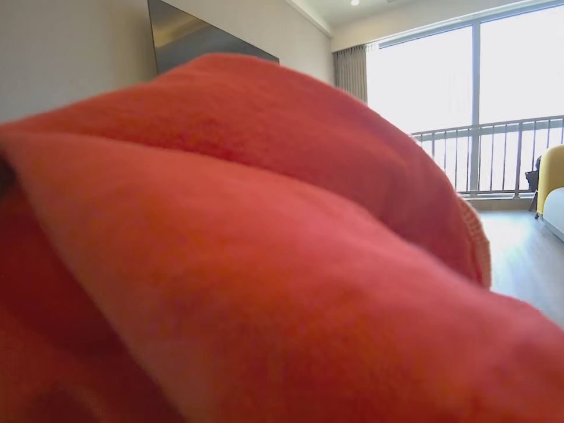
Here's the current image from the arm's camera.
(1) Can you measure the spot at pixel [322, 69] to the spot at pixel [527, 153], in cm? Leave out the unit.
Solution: 230.7
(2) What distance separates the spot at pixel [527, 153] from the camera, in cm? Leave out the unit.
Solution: 276.5
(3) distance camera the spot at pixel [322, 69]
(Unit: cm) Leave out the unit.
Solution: 327.3
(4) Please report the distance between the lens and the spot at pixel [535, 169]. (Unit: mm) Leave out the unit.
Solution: 2419
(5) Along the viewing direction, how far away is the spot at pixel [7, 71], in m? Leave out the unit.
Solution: 1.165
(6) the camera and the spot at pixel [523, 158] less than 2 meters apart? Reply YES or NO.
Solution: NO.
